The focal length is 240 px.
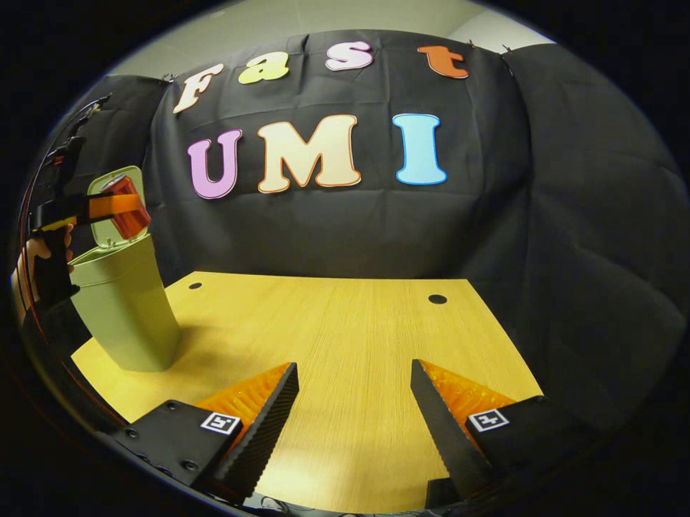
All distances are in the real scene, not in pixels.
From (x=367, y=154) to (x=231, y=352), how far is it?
0.68 meters

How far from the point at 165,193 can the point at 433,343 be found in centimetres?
116.6

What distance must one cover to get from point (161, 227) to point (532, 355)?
1.67m

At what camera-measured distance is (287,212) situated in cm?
73.9

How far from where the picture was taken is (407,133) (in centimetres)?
60.6

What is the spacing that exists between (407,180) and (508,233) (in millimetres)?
391

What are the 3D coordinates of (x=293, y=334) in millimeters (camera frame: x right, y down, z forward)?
(-104, 171, 443)

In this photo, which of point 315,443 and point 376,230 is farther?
point 376,230

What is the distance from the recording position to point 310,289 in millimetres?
658

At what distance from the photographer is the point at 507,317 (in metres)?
0.72

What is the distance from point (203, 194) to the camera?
77.0 cm

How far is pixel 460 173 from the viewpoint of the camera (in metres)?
0.61

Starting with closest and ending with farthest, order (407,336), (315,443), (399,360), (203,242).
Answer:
1. (315,443)
2. (399,360)
3. (407,336)
4. (203,242)

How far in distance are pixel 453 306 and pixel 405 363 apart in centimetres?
25.2

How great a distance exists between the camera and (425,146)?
1.992 ft

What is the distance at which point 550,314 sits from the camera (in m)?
0.55

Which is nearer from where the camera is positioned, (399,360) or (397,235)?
(399,360)

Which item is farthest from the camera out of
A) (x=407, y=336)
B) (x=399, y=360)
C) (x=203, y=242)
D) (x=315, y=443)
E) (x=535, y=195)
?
(x=203, y=242)

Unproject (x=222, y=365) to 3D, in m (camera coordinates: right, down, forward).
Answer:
(-0.223, 0.210, 0.342)

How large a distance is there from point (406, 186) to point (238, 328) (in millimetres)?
614

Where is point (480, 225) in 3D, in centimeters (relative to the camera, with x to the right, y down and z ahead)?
(42.5, -12.8, 65.7)

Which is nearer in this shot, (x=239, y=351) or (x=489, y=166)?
(x=239, y=351)

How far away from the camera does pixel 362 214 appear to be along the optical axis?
2.289ft
